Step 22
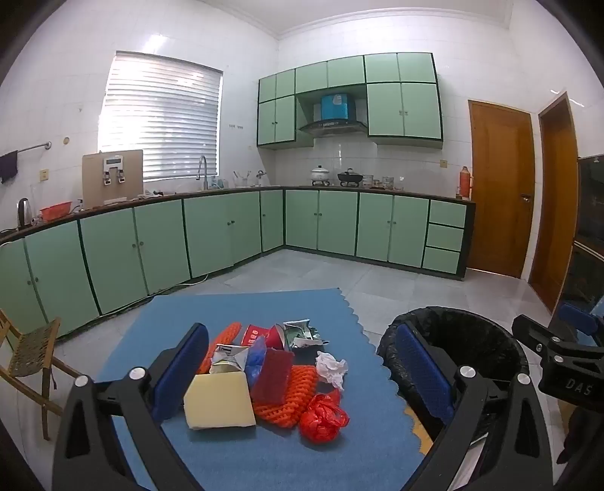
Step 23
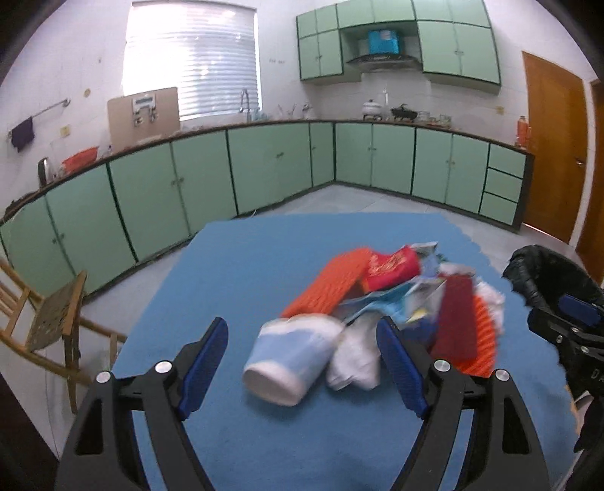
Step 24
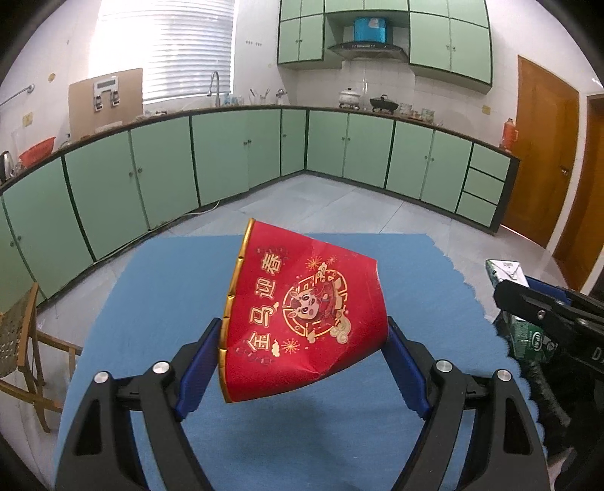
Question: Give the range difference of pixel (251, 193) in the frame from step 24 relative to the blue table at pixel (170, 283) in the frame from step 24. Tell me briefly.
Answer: 162 centimetres behind.

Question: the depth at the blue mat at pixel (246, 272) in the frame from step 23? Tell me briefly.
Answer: Around 34 centimetres.

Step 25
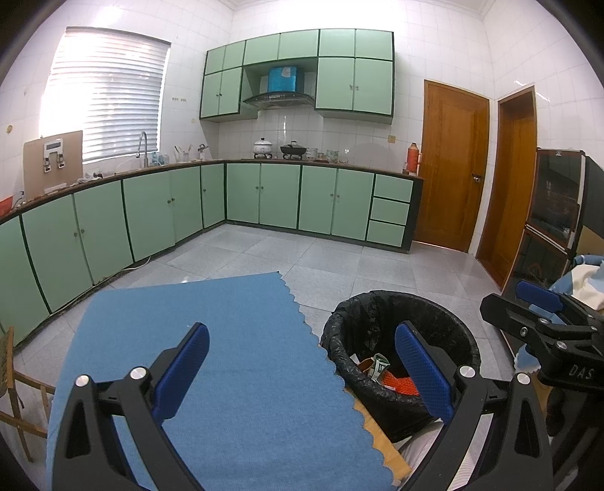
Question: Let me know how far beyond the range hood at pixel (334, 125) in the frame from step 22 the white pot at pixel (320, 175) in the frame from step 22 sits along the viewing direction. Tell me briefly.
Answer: Something like 39 centimetres.

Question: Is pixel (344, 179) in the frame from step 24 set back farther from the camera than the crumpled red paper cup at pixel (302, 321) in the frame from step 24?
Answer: Yes.

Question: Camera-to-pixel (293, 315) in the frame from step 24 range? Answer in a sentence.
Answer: The camera is 11 centimetres from pixel (293, 315) in the frame from step 24.

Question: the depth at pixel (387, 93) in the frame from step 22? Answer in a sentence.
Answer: Pixel (387, 93) in the frame from step 22 sits about 175 centimetres away.

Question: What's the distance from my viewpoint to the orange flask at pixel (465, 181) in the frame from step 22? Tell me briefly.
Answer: Approximately 171 centimetres.

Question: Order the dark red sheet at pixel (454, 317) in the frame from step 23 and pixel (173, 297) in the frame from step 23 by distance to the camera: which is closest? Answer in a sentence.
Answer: The closer one is the dark red sheet at pixel (454, 317) in the frame from step 23.

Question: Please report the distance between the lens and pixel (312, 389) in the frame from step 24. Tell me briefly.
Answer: Depth: 19 centimetres.

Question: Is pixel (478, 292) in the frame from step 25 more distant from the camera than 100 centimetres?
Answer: Yes.

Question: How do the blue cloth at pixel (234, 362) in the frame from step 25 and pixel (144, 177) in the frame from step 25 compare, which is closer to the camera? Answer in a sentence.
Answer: The blue cloth at pixel (234, 362) in the frame from step 25 is nearer.

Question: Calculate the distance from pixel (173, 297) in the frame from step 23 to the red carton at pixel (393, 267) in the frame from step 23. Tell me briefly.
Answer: approx 30 centimetres

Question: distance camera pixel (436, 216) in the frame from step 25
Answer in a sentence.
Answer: That's 231 centimetres.

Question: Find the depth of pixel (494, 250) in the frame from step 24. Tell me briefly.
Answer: 135 centimetres.

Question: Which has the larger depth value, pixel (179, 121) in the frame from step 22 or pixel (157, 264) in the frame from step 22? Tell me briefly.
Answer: Pixel (179, 121) in the frame from step 22.

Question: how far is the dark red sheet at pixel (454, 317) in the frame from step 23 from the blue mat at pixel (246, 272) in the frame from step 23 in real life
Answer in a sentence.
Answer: That's roughly 28 centimetres.

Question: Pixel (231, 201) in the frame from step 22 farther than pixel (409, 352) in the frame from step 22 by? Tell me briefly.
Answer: Roughly 190 centimetres.

